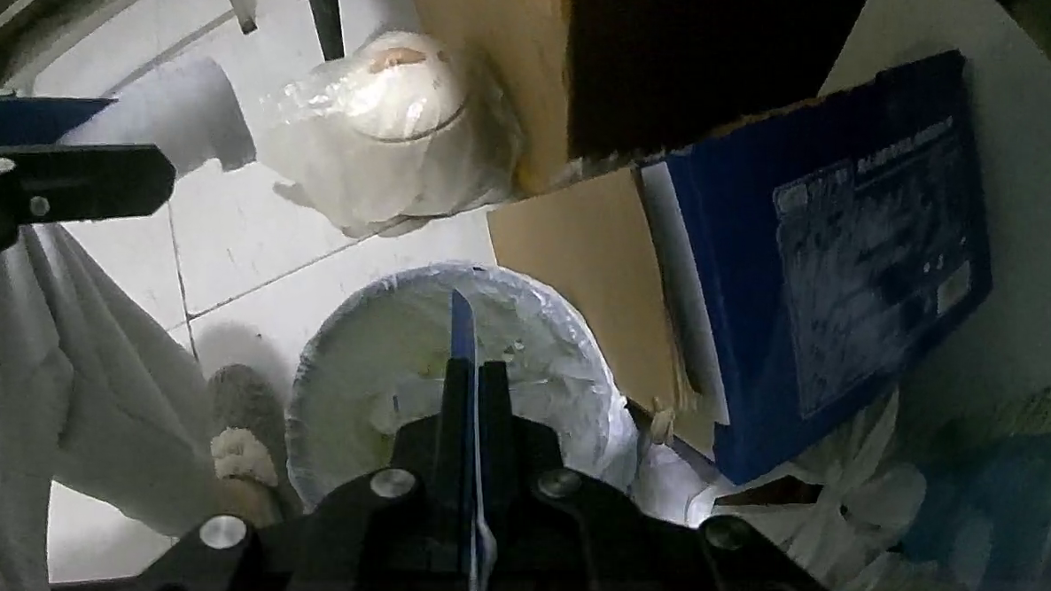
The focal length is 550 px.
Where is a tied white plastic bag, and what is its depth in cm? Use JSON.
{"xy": [396, 128], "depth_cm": 57.1}
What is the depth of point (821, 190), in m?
0.229
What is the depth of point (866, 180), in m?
0.233
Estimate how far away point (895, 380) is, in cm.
25.0
